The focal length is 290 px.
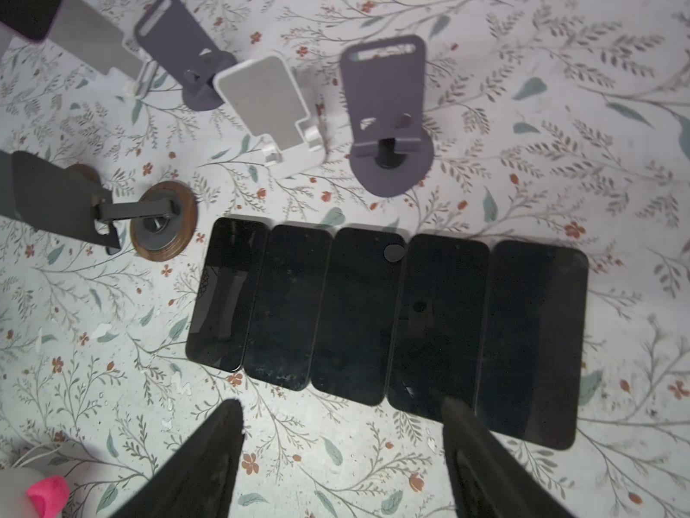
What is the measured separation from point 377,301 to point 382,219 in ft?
0.252

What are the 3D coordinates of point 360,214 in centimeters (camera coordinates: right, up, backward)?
(1.6, 4.3, -29.5)

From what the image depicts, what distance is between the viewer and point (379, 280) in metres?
0.271

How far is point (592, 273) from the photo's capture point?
241 millimetres

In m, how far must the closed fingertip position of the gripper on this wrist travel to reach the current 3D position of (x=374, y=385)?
0.174

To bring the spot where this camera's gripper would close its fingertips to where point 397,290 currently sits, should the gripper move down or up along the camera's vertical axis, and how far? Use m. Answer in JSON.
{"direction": "up", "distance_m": 0.022}

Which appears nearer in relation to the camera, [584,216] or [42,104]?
[584,216]

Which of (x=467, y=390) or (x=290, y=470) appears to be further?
(x=290, y=470)

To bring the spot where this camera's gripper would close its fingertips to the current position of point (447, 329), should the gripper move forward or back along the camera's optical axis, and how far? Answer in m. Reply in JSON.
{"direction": "forward", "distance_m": 0.156}

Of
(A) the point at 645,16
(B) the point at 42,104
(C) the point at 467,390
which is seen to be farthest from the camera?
(B) the point at 42,104

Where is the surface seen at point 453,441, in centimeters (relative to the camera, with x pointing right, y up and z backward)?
(3.2, -5.0, -8.7)

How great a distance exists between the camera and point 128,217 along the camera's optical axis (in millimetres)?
307

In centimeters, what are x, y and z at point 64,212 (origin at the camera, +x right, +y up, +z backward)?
(-25.8, 4.0, -26.3)

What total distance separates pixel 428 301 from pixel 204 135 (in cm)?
32.6

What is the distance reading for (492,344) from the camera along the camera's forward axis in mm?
242

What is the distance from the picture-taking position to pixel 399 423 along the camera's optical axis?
256 mm

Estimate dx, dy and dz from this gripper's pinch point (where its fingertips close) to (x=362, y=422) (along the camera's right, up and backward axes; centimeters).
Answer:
(1.7, -8.9, -16.7)

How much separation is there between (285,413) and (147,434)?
16.0 centimetres

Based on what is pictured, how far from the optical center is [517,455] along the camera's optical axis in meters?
0.234

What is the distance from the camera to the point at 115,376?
0.331m

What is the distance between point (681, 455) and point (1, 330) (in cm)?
72.1

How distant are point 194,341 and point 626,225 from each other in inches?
16.23

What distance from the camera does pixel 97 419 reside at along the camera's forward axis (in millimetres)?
328

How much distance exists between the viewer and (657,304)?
0.228 meters

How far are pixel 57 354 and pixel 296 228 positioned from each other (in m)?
0.340

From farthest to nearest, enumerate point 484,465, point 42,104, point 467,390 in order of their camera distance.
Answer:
point 42,104, point 467,390, point 484,465

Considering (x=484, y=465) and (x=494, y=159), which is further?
(x=494, y=159)
